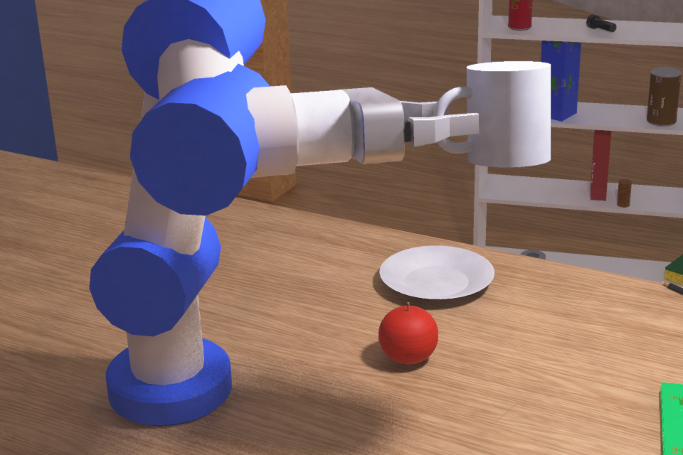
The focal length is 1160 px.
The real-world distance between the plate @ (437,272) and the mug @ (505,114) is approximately 490 mm.
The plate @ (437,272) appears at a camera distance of 1485 mm.
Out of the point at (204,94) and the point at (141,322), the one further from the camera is the point at (141,322).
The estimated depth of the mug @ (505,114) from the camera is 1021 mm.
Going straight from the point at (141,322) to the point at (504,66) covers 438 mm.
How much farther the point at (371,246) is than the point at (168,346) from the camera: 374 mm.
